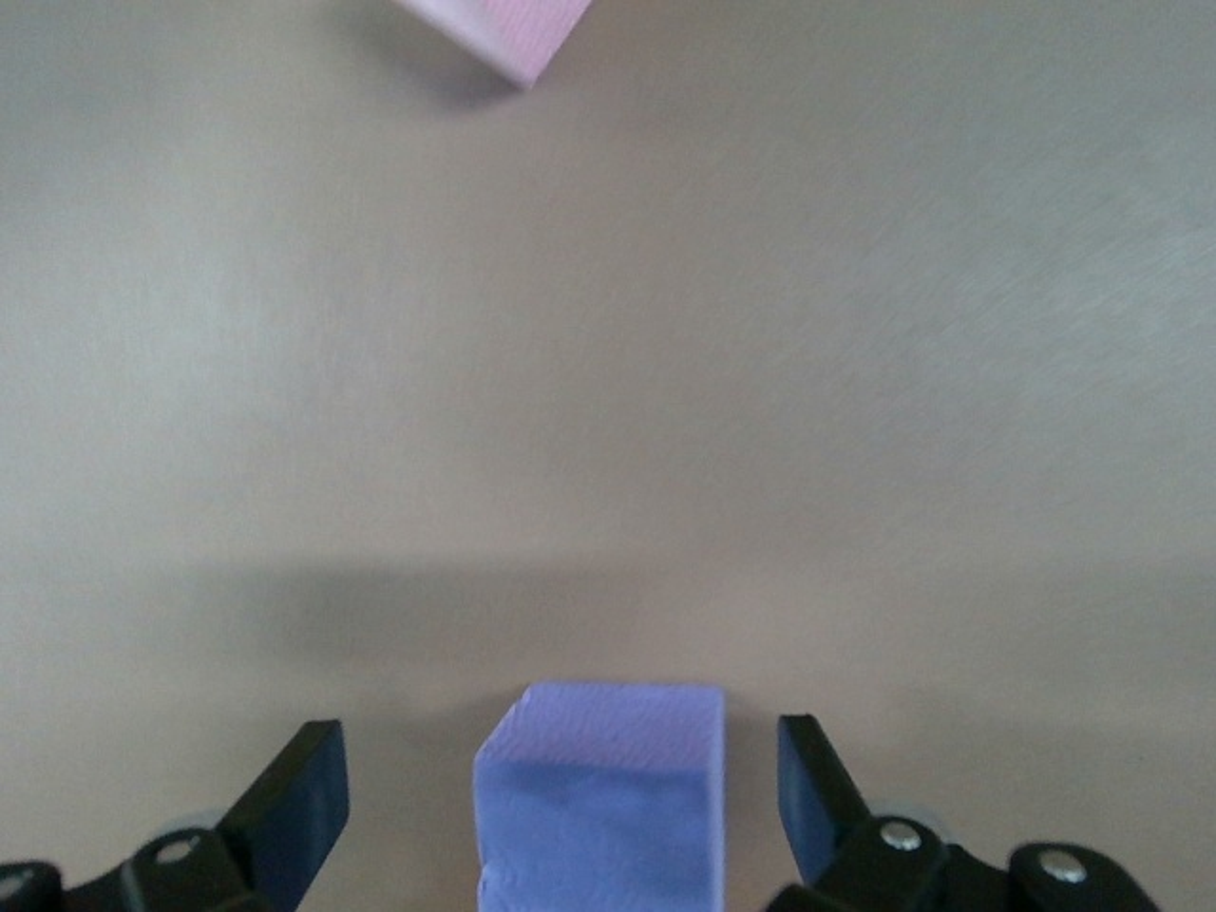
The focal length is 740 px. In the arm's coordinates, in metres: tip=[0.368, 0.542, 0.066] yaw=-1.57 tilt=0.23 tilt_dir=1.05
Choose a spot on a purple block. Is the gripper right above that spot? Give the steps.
Purple block: at (605, 795)
Going straight down, the gripper lands at: (617, 650)
Gap right in the image ≈ 0.007 m
Gap up in the image ≈ -0.019 m
Image right, in the arm's axes = (cos(yaw), sin(yaw)) = (cos(-1.57), sin(-1.57)) = (0.001, -1.000)
Image up, in the arm's axes = (-sin(yaw), cos(yaw)) = (1.000, 0.001)
Move = gap right × image right + gap up × image up = 0.007 × (0.001, -1.000) + (-0.019) × (1.000, 0.001) = (-0.019, -0.007) m
New position = tip + move = (0.368, 0.542) + (-0.019, -0.007) = (0.349, 0.535) m
Distance to move = √((-0.019)² + (-0.007)²) = 0.02025 m
Lined up (within 0.02 m)? 0.02025 ≥ 0.02, so no
